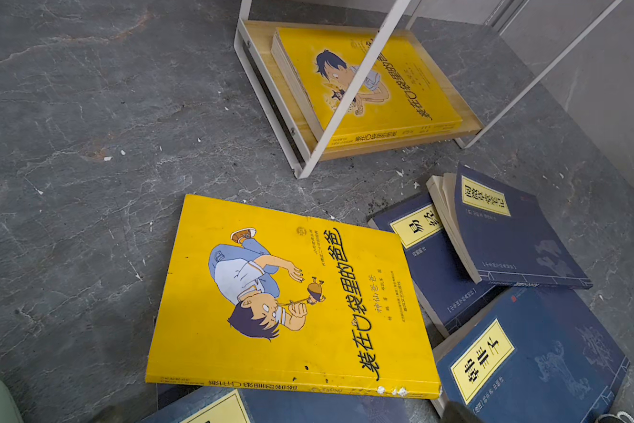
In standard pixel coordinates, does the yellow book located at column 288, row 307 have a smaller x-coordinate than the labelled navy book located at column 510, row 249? yes
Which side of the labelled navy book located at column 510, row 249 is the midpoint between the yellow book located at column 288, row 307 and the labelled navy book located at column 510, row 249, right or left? left
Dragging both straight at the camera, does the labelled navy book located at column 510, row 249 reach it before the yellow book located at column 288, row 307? no
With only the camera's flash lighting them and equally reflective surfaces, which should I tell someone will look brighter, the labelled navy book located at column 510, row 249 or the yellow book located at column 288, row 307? the yellow book
